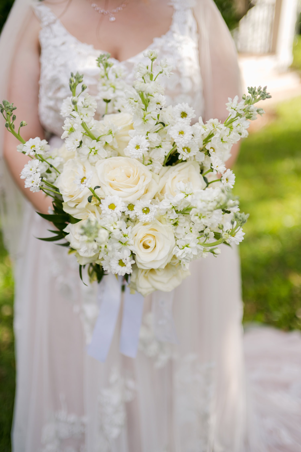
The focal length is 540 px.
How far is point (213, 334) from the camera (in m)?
1.07
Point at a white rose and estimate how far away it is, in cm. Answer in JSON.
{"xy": [126, 178], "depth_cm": 69.7}
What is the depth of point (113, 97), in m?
0.78
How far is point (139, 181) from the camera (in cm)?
69.2
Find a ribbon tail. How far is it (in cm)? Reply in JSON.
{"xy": [105, 317], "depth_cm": 84.0}
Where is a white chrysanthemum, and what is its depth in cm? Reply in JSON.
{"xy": [118, 262], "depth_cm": 68.3}
